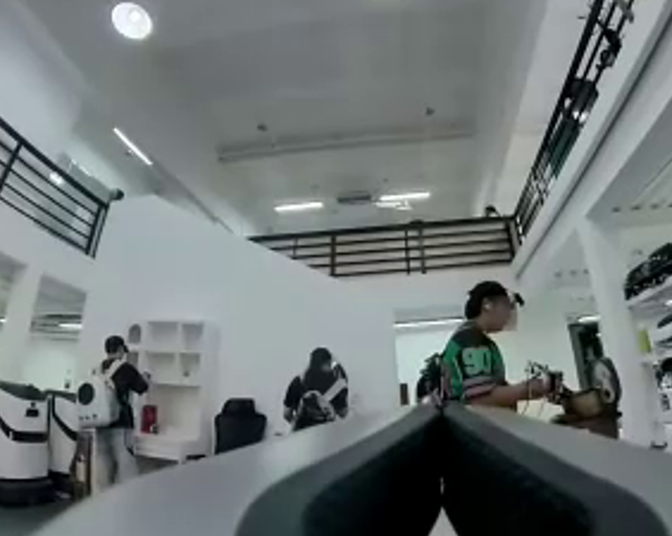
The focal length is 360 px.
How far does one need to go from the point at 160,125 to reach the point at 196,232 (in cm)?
264.5

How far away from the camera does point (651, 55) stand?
126.4cm

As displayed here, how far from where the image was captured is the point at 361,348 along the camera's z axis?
384.5cm

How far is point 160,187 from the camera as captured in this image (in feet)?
20.495

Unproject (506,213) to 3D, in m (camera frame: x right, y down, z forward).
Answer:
(3.082, -0.988, 5.956)

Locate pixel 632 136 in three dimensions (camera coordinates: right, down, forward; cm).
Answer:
(184.4, -82.4, 165.9)

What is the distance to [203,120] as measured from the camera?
628.8 centimetres

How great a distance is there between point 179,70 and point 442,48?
412.4cm

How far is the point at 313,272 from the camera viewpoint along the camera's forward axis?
4.193m

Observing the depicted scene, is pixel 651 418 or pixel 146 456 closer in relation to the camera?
pixel 651 418

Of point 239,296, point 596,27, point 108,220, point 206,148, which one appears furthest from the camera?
point 206,148

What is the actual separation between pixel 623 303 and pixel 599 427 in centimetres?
132.7

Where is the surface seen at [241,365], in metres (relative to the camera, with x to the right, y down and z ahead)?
(-1.007, 1.027, 3.848)

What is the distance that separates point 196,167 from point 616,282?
673.6 cm

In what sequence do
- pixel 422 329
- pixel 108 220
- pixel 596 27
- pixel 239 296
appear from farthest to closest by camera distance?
pixel 422 329, pixel 108 220, pixel 239 296, pixel 596 27

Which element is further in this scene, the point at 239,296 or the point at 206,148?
the point at 206,148

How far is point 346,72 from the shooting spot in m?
5.201

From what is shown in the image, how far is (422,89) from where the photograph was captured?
17.464 ft

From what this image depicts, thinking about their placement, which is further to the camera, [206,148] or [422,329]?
[206,148]

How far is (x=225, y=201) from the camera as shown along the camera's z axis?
7.214 meters

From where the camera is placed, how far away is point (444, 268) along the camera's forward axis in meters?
5.395

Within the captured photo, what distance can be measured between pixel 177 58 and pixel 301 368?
15.983 feet

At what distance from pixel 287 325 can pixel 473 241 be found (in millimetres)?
3257
